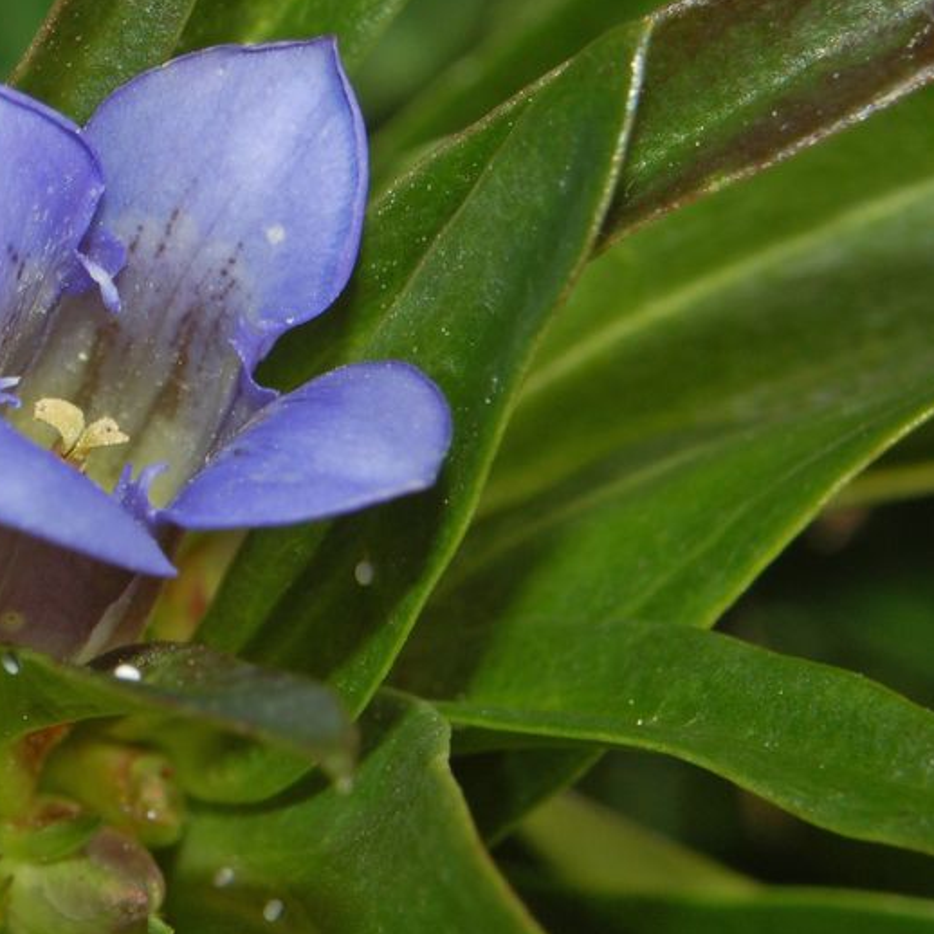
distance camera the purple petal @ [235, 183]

about 12.7 cm

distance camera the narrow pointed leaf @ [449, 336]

about 12.3 cm

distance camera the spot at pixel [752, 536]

about 13.6 cm

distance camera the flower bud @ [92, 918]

about 12.9 cm

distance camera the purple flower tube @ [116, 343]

about 13.5 cm

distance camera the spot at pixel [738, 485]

about 14.0 cm

